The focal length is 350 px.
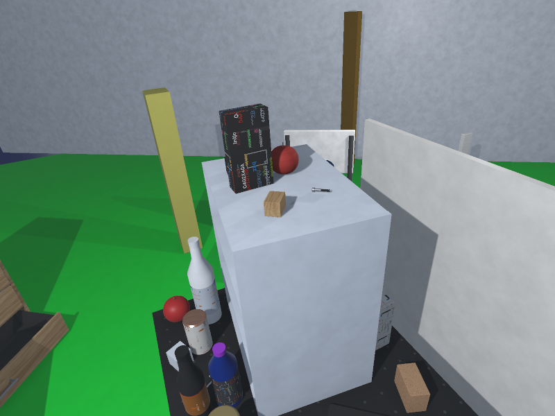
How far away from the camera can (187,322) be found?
0.948 m

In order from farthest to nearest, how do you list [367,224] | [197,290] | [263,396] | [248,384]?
[197,290], [248,384], [263,396], [367,224]

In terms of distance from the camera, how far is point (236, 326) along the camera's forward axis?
1.067 m

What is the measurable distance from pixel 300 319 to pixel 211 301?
0.439m

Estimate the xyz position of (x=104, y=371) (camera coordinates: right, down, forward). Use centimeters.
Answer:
(-85.1, 80.3, 170.2)

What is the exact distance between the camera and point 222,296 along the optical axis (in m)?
1.199

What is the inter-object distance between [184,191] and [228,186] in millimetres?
1580

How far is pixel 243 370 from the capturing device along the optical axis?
94.7cm

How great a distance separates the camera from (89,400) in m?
1.576

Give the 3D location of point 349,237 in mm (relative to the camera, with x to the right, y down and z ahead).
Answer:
(133, 54, 637)

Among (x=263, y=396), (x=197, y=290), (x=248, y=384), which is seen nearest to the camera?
(x=263, y=396)

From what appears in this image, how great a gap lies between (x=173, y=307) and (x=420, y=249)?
0.792 meters

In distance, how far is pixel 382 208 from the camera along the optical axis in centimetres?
66.2

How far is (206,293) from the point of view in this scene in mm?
1033

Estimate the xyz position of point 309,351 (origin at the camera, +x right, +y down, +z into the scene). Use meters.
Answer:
(0.069, 0.313, 0.757)

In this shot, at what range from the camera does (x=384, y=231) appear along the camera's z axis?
65.7 cm

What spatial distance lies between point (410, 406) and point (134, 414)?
4.085 ft

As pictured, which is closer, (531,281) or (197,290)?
(531,281)

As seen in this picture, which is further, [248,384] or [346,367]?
[248,384]

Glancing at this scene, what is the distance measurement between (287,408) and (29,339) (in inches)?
68.46

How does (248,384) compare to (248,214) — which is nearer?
(248,214)

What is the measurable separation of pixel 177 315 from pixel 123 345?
0.990 metres

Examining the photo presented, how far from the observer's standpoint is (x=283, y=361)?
746 mm
